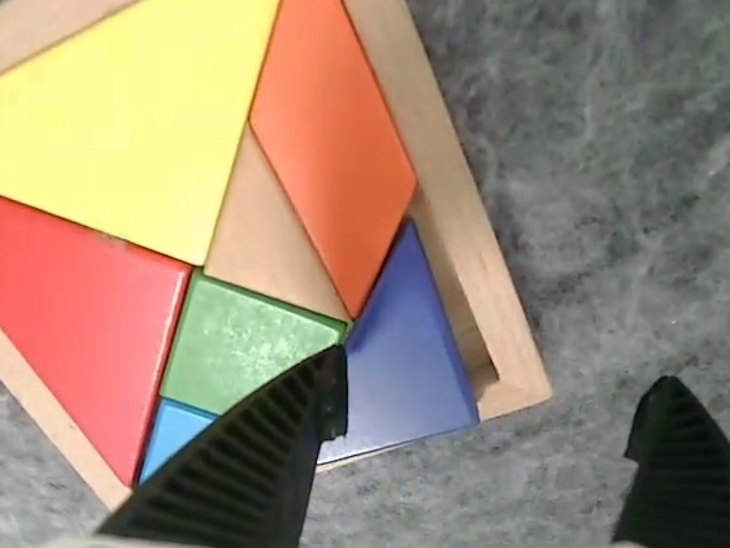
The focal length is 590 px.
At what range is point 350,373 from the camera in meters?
0.14

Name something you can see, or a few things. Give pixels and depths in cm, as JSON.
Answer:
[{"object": "tray", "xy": [456, 221], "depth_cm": 12.7}, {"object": "blue triangle", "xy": [405, 352], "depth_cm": 13.9}]

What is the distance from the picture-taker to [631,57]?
12.0cm

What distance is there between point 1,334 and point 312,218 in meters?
0.09

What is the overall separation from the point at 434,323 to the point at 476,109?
0.159 ft

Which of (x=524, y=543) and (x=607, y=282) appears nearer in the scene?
(x=607, y=282)

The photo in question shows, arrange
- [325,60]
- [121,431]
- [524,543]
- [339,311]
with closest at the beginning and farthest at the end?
[325,60] → [339,311] → [121,431] → [524,543]

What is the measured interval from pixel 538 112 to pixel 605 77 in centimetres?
1.5

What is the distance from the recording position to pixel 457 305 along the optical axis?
13.6 centimetres

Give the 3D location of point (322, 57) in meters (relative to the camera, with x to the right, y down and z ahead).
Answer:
(-0.008, -0.042, 0.113)

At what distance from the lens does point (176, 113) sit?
0.12m

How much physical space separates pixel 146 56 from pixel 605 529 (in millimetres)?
175

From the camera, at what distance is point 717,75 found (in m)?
0.12

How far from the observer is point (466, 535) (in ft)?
0.59

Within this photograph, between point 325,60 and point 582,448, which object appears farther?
point 582,448

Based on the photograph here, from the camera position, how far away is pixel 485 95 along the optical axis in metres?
0.12

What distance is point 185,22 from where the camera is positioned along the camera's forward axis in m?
0.11

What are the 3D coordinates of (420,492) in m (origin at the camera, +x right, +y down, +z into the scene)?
(0.016, 0.065, 0.176)
